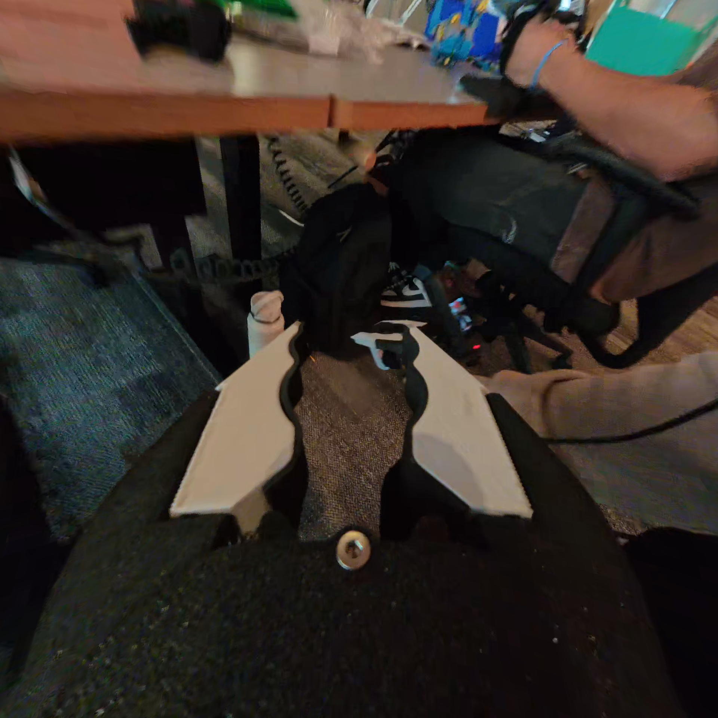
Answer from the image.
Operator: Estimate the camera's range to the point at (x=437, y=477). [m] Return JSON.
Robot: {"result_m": 0.068}
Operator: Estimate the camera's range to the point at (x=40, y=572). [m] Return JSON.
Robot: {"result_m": 0.227}
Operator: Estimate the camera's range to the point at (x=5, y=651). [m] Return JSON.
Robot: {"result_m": 0.181}
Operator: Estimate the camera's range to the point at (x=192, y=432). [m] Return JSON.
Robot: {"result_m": 0.079}
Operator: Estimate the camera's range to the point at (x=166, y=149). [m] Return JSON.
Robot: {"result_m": 0.280}
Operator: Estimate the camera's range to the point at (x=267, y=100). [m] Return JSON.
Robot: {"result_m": 0.297}
